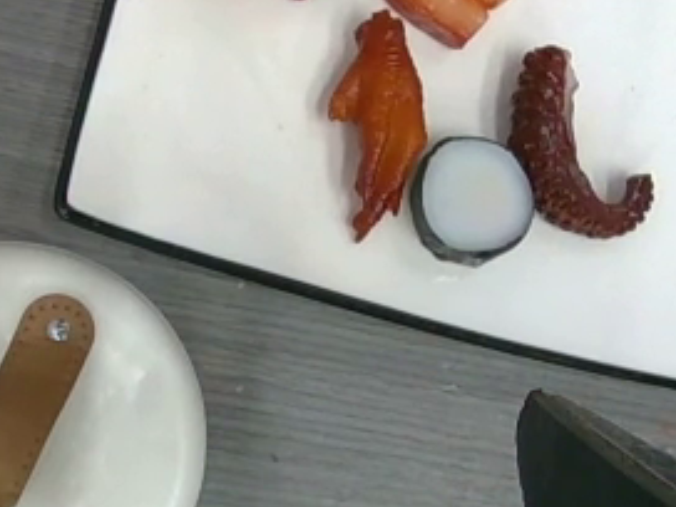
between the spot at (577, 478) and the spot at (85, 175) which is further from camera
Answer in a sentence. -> Looking at the spot at (577, 478) and the spot at (85, 175), the one further back is the spot at (85, 175).
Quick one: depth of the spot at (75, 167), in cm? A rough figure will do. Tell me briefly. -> The depth at the spot at (75, 167) is 25 cm.
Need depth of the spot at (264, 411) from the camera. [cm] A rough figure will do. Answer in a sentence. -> The spot at (264, 411) appears at a camera distance of 28 cm.
